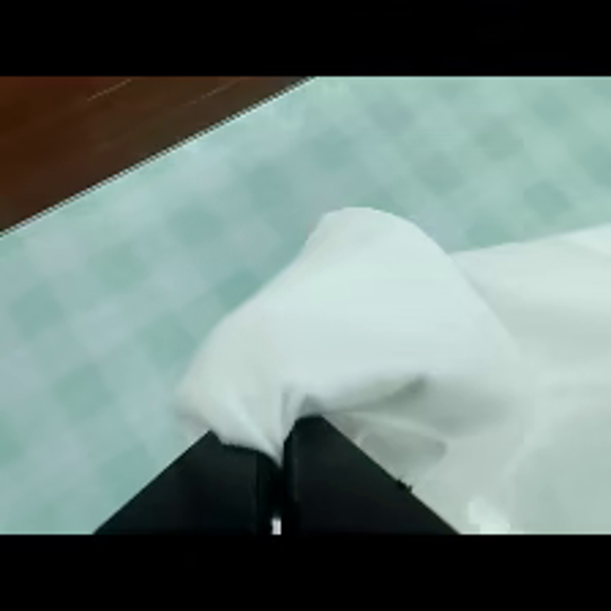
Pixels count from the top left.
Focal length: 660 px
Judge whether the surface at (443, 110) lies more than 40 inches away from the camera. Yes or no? No
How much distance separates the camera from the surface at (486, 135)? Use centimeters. 67.9 centimeters, roughly.
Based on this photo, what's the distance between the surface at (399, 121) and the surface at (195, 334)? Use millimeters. About 311 millimeters, straight-line.
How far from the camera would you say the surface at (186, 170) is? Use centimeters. Roughly 61.4 centimeters from the viewpoint.
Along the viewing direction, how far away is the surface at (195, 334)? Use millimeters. The surface at (195, 334) sits about 557 millimeters away.
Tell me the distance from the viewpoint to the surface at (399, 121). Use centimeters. Roughly 67.0 centimeters from the viewpoint.
